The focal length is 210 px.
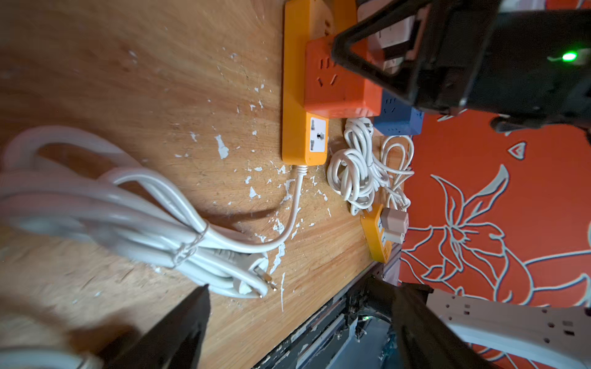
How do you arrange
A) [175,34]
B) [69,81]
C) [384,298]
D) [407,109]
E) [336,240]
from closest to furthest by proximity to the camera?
[69,81] → [175,34] → [407,109] → [336,240] → [384,298]

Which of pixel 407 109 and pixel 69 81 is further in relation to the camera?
pixel 407 109

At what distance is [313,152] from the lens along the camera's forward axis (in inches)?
8.57

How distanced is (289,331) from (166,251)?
225mm

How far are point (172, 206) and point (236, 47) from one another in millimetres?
130

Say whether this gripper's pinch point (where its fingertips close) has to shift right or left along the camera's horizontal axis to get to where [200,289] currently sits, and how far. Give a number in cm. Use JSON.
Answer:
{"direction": "left", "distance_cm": 4.3}

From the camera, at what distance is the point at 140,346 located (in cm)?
6.3

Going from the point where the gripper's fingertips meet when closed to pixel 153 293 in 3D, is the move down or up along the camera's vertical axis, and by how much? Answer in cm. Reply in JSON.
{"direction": "down", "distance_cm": 2.6}

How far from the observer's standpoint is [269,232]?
22.7 cm

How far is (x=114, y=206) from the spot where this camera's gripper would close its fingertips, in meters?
0.097

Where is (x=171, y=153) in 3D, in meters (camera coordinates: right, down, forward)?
(-0.090, -0.017, 0.146)

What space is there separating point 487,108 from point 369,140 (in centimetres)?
18.1

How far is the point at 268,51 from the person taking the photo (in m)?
0.198

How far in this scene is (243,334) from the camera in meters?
0.215

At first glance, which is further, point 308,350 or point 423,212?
point 423,212

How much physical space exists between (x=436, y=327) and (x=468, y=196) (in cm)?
68.5

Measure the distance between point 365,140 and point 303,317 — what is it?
0.258 meters

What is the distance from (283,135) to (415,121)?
0.220 meters

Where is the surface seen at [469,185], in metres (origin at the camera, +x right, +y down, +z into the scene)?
(0.485, 0.019, 0.587)

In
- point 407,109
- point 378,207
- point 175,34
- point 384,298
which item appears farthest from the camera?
point 384,298

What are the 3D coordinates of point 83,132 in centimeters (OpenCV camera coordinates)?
(-11.4, -2.3, 10.8)

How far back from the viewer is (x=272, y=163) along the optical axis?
219mm

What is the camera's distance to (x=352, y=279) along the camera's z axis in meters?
0.414

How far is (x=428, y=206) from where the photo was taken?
652mm

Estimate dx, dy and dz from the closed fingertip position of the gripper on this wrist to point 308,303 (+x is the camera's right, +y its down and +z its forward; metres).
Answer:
(0.014, 0.121, 0.207)

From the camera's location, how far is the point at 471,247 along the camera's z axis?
58.6 cm

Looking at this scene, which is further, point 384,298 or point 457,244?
point 457,244
